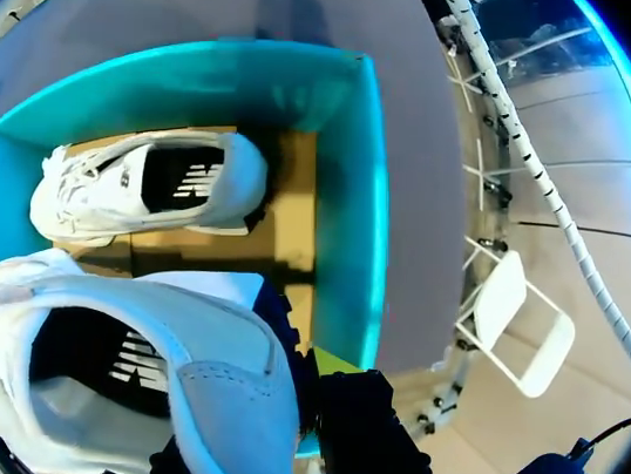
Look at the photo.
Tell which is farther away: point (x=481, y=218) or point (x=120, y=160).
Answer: point (x=481, y=218)
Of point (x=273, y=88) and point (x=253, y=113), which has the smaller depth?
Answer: point (x=273, y=88)
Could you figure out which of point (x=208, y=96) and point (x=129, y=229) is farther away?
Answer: point (x=208, y=96)
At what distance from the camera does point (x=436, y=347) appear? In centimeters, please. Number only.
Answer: 33.3
